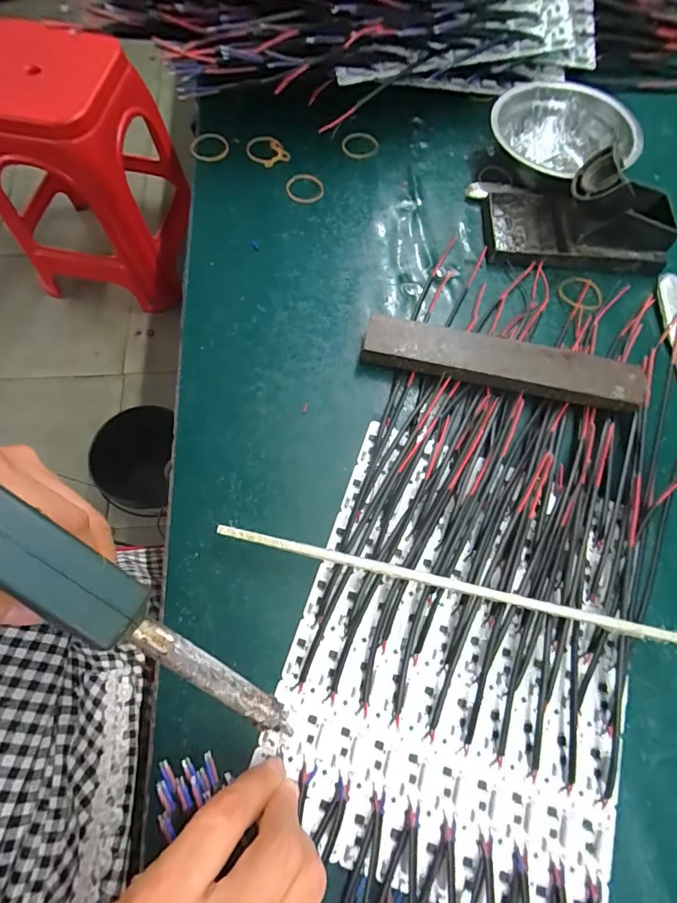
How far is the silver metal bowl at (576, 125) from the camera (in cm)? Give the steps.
Endpoints: (492, 131), (642, 131)
Physical size ≈ 13.9 cm
Size in the image = 642 − 492 = 150 px
Focal length ≈ 430 px
Depth = focal length × physical size ÷ size in the image = 430 × 13.9 ÷ 150 = 39.8 cm
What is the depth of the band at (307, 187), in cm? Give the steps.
Endpoints: (285, 189), (324, 189)
Physical size ≈ 3.5 cm
Size in the image = 324 − 285 = 39 px
Depth = focal length × physical size ÷ size in the image = 430 × 3.5 ÷ 39 = 38.6 cm
